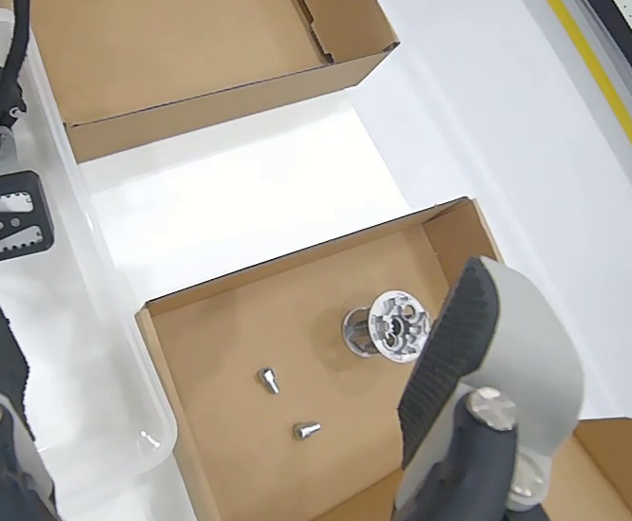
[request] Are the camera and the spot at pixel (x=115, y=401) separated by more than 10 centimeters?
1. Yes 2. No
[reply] 1.
